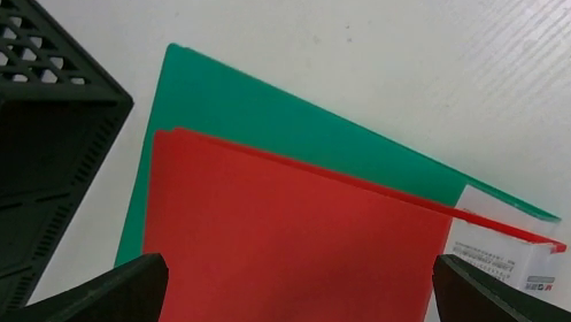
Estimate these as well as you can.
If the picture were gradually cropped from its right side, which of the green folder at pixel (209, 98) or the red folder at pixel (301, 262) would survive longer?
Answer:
the green folder
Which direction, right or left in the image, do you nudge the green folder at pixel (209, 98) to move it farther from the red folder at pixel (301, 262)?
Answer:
left
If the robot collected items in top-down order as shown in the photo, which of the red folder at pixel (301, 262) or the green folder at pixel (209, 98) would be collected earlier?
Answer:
the green folder
